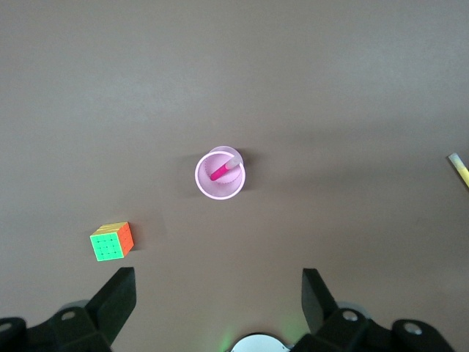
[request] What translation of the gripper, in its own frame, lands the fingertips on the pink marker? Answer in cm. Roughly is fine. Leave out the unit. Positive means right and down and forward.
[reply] [+1, -6, +33]
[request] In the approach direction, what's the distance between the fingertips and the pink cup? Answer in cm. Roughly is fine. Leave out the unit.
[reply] 40
